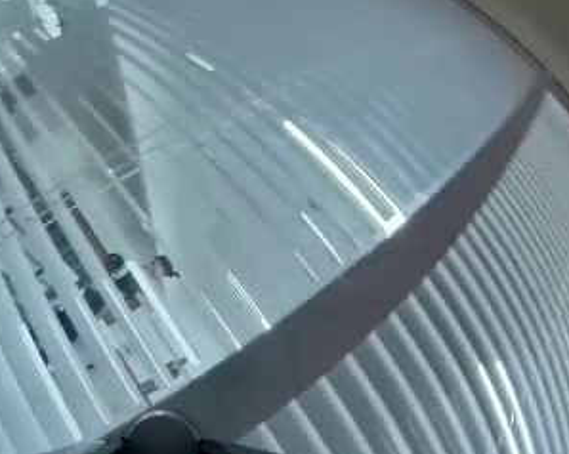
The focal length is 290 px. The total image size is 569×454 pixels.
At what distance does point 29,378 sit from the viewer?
0.089 m

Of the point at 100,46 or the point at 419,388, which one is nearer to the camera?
the point at 419,388

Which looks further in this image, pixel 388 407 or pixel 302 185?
pixel 302 185

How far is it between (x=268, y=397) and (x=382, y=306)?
0.245 ft

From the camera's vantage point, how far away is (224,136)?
20.9cm

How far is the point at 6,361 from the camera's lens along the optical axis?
8.8 centimetres

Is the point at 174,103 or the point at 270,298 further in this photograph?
the point at 174,103

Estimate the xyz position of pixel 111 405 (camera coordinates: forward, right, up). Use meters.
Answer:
(0.099, -0.075, -0.083)

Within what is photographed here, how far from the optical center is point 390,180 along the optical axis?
0.226 metres

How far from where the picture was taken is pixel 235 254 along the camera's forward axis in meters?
0.161

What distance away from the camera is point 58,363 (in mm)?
100

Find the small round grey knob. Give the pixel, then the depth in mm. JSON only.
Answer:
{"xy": [157, 447], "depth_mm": 82}

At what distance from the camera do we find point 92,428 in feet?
0.296

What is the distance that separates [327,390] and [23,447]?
0.156m

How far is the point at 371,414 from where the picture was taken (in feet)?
0.447

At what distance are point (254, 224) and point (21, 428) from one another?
6.75 inches

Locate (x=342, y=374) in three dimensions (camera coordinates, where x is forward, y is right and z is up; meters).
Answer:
(0.140, 0.033, -0.071)

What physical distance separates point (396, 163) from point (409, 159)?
0.65 inches
